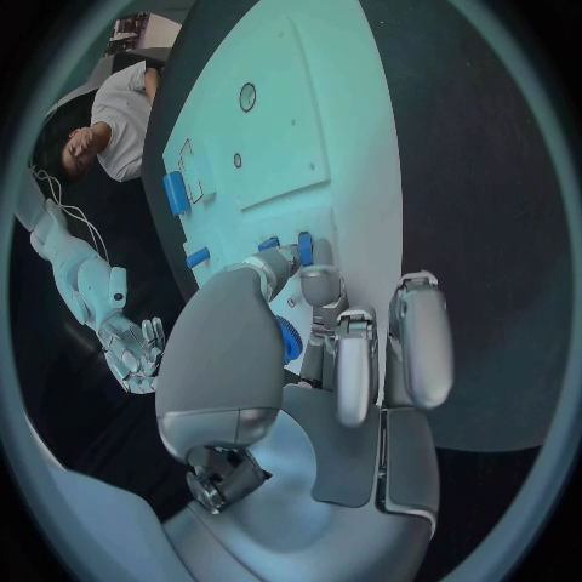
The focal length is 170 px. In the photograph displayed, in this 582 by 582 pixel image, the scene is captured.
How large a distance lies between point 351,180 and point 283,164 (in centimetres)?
5.5

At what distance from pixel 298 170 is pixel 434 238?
105mm

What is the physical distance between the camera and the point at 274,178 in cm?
12.6

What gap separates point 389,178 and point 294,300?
0.429ft

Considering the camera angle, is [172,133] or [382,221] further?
[172,133]

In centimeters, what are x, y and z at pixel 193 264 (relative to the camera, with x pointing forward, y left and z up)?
(22.2, 15.1, 3.2)

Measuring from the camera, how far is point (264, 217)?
0.515 ft

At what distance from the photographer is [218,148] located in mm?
147

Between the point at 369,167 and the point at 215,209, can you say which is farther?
the point at 215,209

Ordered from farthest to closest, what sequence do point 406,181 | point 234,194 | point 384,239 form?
point 234,194 → point 384,239 → point 406,181

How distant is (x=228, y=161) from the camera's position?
0.148m

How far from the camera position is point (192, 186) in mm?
183

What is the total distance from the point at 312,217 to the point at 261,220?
0.059m

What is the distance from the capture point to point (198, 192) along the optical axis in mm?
176

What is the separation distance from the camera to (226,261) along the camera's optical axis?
0.235m

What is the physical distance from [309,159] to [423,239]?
0.299 ft

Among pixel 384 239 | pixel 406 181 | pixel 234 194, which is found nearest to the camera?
pixel 406 181

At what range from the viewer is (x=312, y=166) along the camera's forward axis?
106 mm

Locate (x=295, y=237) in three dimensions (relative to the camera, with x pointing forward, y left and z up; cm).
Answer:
(14.1, -0.3, 3.8)

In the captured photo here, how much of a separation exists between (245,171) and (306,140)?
0.070 m

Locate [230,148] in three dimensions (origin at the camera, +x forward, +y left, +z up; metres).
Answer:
(0.137, 0.063, 0.118)

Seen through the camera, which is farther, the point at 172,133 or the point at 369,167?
the point at 172,133

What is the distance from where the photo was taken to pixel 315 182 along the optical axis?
10.9cm
